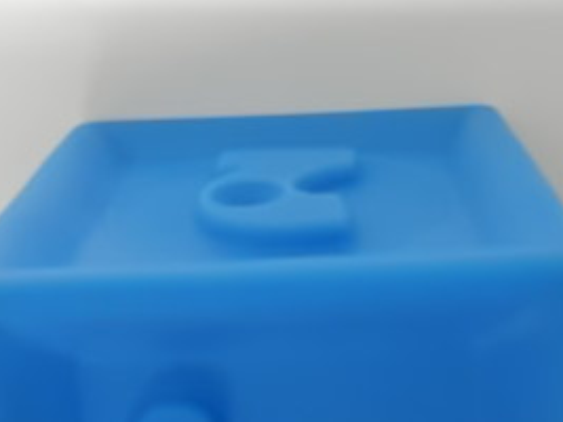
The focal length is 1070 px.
Q: In this picture, how far from the camera is the surface at (45, 273) (cm)? Digits only.
A: 9.2
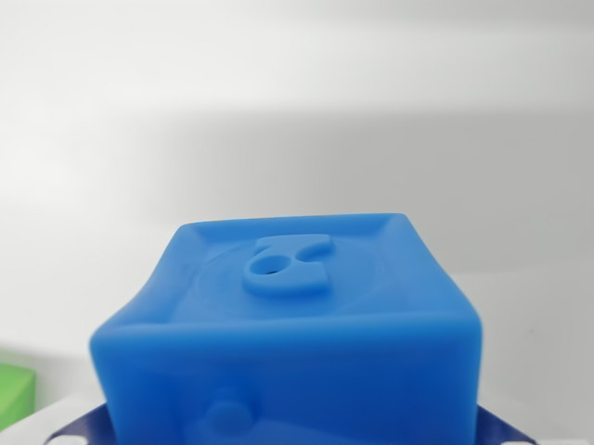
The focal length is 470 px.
Q: In this picture, how far from the camera is the surface at (568, 267) (cm)? Digits only.
A: 19.5
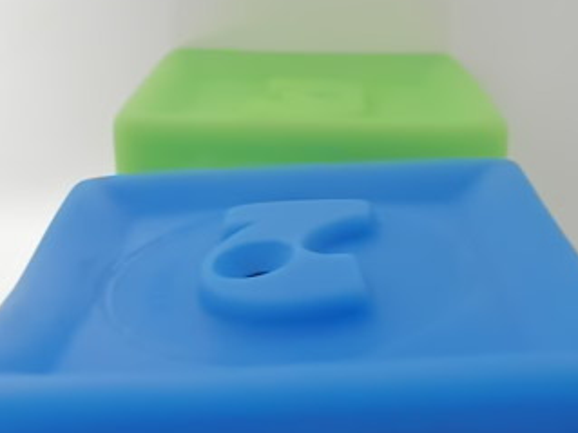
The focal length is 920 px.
Q: In this picture, how far from the camera is the surface at (236, 75) (cm)? Digits only.
A: 16.3
